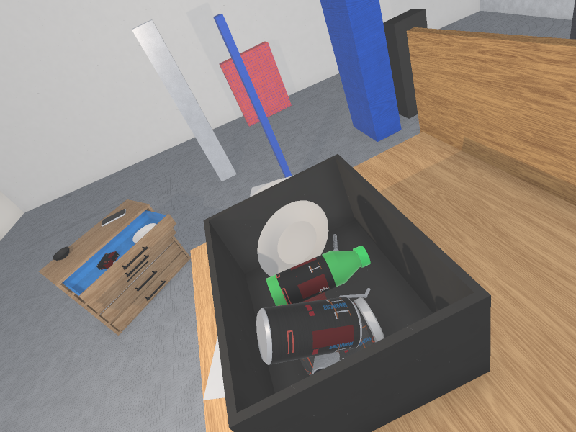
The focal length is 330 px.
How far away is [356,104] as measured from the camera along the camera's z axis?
2.380m

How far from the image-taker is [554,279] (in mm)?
500

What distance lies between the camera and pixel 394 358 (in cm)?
35.4

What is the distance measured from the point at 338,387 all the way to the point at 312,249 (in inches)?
8.99

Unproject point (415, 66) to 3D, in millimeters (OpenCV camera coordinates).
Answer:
(315, -368, 816)

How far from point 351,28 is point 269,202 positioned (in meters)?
1.666

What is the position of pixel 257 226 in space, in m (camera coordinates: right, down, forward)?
(-0.064, 0.022, 0.691)

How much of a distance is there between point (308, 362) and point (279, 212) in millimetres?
256

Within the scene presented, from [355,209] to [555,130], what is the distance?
36.1 cm

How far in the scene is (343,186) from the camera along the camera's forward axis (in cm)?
69.8

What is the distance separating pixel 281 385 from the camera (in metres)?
0.525

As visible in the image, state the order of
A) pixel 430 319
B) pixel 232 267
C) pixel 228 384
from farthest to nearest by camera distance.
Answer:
pixel 232 267 > pixel 228 384 > pixel 430 319

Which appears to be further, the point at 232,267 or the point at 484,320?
the point at 232,267

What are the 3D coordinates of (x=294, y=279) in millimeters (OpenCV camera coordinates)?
(8, 87, 457)

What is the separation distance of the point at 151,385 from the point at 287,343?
140.6 centimetres

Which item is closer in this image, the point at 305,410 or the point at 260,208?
the point at 305,410

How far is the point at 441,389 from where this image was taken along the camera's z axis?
0.428 metres

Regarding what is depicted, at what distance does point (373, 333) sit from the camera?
48.1cm

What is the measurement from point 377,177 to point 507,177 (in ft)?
0.912

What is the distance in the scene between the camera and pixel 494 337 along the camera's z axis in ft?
1.540

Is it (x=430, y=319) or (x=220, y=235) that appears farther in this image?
(x=220, y=235)

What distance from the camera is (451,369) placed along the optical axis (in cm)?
40.6

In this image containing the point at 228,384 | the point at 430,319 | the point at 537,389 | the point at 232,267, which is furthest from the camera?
the point at 232,267
